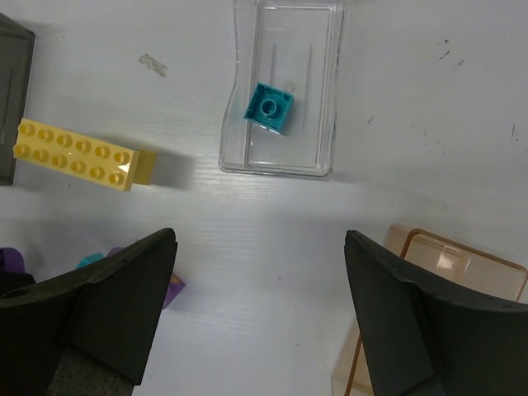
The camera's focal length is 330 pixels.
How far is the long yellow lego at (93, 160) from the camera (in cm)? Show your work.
True span ≈ 9.7 cm
Edges: (17, 138), (136, 173)
Span in the image = √((136 − 17)² + (173 − 138)²) = 124 px
Depth = focal length × true span ÷ span in the image = 330 × 9.7 ÷ 124 = 25.8 cm
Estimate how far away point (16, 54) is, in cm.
31.5
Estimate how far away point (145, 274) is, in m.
0.117
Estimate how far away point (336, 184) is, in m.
0.283
